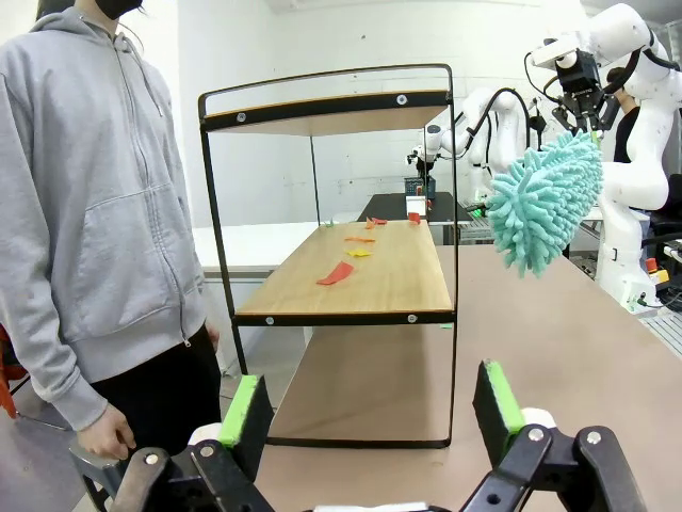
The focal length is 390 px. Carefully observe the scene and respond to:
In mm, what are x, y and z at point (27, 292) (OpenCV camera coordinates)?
(-375, 37, 350)

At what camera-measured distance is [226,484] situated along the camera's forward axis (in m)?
0.081

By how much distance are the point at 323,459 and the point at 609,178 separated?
93.8cm

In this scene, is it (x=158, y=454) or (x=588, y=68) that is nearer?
(x=158, y=454)

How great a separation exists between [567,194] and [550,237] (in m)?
0.054

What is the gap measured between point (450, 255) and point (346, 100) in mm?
780

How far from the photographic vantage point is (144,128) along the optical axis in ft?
1.810

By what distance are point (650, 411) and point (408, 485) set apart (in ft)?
1.046

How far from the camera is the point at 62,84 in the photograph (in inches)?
15.14

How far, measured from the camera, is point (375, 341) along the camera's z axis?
0.598 m

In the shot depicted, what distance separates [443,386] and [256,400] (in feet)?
1.303

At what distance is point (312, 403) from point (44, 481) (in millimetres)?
1683

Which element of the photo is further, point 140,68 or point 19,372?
point 19,372

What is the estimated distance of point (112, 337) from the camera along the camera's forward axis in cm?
48.9

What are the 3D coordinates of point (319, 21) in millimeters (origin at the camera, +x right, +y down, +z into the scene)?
(-210, -2239, 3123)

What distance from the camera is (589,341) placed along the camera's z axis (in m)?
0.516

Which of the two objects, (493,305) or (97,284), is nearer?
(97,284)

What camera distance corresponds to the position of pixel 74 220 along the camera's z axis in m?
0.434

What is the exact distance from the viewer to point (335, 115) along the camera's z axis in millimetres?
288

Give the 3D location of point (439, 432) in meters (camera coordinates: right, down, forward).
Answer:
(0.107, 0.187, 0.387)

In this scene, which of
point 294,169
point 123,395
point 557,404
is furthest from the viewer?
point 294,169

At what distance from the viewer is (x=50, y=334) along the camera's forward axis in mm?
375

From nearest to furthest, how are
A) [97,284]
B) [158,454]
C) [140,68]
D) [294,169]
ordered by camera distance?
[158,454]
[97,284]
[140,68]
[294,169]
